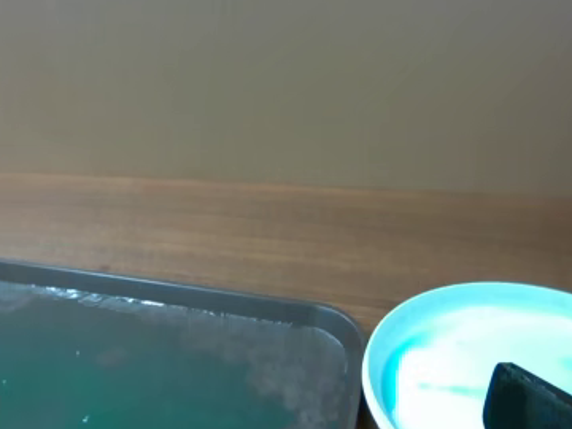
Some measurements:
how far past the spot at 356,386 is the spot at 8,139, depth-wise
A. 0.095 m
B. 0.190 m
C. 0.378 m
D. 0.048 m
C
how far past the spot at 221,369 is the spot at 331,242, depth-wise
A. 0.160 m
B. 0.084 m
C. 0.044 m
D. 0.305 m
A
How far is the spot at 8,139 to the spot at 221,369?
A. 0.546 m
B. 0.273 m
A
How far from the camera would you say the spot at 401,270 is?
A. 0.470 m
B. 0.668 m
A
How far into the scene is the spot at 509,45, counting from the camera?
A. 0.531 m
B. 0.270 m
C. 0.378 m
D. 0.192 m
A
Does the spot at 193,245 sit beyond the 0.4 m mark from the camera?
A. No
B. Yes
B
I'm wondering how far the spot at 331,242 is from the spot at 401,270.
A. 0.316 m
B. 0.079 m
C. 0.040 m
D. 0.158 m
B
